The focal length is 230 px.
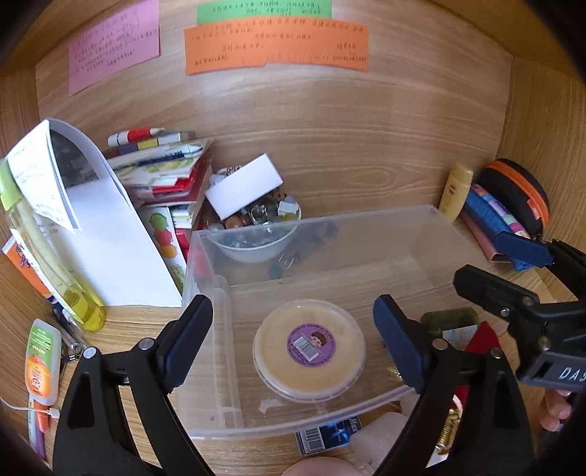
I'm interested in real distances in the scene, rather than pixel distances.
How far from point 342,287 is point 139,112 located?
313 millimetres

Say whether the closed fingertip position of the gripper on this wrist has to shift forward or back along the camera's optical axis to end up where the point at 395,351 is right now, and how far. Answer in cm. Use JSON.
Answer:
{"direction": "back", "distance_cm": 5.1}

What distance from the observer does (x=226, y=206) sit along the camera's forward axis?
21.0 centimetres

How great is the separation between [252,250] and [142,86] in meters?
0.23

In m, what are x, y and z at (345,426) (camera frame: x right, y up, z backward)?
(0.040, -0.145, -0.123)

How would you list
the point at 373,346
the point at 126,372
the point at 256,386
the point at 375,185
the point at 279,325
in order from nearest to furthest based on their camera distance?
the point at 126,372, the point at 279,325, the point at 256,386, the point at 373,346, the point at 375,185

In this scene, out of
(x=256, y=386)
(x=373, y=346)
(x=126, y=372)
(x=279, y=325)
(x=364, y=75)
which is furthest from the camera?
(x=364, y=75)

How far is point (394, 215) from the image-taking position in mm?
216

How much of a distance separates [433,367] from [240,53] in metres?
0.29

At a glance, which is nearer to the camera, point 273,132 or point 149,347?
point 149,347

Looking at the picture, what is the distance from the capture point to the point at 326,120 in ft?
0.80

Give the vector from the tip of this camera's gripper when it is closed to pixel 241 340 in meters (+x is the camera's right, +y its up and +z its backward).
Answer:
(-0.048, -0.061, -0.058)

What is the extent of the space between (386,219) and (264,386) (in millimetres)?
195

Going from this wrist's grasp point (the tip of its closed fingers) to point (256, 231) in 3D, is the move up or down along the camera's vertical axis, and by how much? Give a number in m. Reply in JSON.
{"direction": "up", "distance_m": 0.039}

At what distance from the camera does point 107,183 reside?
11.0 centimetres

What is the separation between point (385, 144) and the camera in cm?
27.0

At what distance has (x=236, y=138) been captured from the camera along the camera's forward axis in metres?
0.24

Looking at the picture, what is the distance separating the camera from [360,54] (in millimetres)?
189

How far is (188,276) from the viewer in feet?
0.48

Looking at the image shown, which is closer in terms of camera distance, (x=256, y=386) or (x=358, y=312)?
(x=256, y=386)

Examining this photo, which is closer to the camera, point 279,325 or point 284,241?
point 279,325

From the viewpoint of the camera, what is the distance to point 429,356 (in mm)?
62

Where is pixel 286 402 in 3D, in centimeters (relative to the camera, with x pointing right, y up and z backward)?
(-0.6, -13.2, -14.4)

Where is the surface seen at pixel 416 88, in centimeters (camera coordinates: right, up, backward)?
(16.6, 19.9, -21.9)

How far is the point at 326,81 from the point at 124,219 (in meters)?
0.25

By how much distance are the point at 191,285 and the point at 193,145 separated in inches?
4.61

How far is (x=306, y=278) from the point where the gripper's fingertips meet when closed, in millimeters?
114
